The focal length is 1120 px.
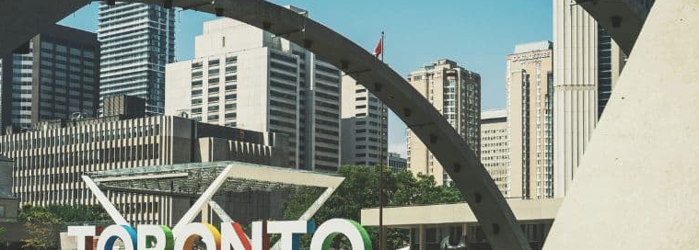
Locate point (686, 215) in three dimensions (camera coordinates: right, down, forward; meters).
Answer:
(1.82, 0.49, 6.16)

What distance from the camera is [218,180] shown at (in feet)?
172

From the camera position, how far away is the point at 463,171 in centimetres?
3224

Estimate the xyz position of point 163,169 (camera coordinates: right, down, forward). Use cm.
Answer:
(-961, 231, 5761)

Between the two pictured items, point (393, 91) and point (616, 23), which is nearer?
point (616, 23)

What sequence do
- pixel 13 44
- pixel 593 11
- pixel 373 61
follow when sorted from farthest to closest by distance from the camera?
pixel 373 61
pixel 593 11
pixel 13 44

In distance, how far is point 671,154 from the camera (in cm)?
638

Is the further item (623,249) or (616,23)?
(616,23)

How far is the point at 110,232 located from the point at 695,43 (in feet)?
143

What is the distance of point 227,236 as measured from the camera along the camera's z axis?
43935 millimetres

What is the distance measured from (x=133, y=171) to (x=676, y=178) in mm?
54231

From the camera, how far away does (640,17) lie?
22.4 metres

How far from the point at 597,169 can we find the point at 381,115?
56.3 metres

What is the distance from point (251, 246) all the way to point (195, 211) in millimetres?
8772

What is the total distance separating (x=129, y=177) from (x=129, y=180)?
106 cm

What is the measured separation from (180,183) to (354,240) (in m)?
24.3

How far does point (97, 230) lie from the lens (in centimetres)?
5299

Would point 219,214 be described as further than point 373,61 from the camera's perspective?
Yes

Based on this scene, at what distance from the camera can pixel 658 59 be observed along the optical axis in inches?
266

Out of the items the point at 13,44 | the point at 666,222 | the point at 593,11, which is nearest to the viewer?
the point at 666,222

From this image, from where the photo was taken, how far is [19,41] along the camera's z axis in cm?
995

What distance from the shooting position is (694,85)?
653 centimetres

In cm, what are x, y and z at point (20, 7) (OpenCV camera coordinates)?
(-289, -103, 976)
